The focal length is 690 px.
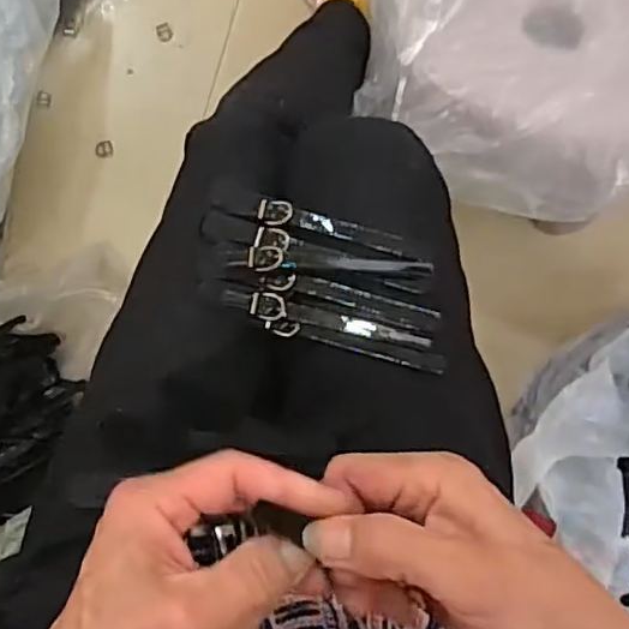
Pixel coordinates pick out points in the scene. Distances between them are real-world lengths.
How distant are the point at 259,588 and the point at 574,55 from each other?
1.837ft

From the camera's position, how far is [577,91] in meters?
0.641

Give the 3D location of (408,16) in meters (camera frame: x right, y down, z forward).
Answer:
(0.075, -0.264, 0.625)

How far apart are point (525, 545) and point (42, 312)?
577 mm

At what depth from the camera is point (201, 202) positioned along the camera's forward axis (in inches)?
17.53

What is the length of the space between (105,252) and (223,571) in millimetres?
575

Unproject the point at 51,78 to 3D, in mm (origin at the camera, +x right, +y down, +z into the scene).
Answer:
(-324, -289, 786)

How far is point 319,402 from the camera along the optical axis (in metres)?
0.436

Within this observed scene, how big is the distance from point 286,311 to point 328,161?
0.114 meters

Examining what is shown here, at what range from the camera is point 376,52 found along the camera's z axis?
662 mm

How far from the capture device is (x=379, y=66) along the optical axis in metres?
0.653

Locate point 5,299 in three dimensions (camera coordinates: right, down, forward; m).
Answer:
(-0.323, -0.016, 0.666)

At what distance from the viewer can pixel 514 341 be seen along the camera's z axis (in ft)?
2.987

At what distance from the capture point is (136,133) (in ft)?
2.638

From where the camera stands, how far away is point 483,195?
26.09 inches

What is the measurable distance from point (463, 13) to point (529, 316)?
0.405 m

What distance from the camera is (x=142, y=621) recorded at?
0.742ft
